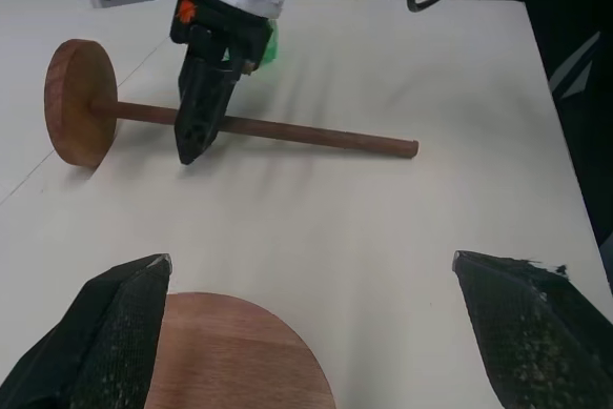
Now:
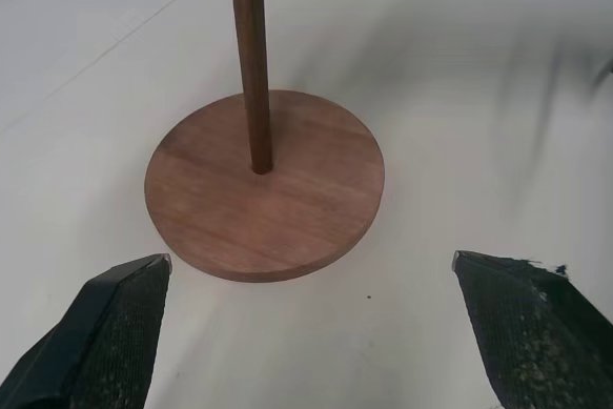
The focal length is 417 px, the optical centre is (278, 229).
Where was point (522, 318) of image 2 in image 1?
on the gripper
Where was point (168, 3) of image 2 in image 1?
[20, 176]
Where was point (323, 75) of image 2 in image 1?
[222, 253]
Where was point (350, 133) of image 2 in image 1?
[271, 343]
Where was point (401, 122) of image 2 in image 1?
[327, 306]
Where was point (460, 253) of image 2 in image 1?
on the gripper
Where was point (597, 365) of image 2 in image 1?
on the gripper
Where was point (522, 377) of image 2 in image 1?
on the gripper
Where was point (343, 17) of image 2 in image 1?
[232, 170]
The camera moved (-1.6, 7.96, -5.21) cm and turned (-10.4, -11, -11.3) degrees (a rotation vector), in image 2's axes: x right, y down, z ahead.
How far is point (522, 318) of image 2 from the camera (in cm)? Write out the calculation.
Same point in image 1: it moves with the camera, so can't triangulate
Depth ~ 7.6 cm
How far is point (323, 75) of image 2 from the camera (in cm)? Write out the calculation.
Same point in image 1: (222, 253)
Lens distortion: small
Without the rotation = (222, 253) rotated by (10.4, 11, 11.3) degrees = (306, 174)
Parallax in y = 174 - 75 = 99 px
Pixels from centre = 174 - 229 = -55 px
Depth = (focal length * move down - pixels from centre * move ahead) / parallax = (417 * 7.96 - (-55) * (-5.21)) / 99 = (3319.32 - 286.55) / 99 = 3032.77 / 99 = 30.6 cm
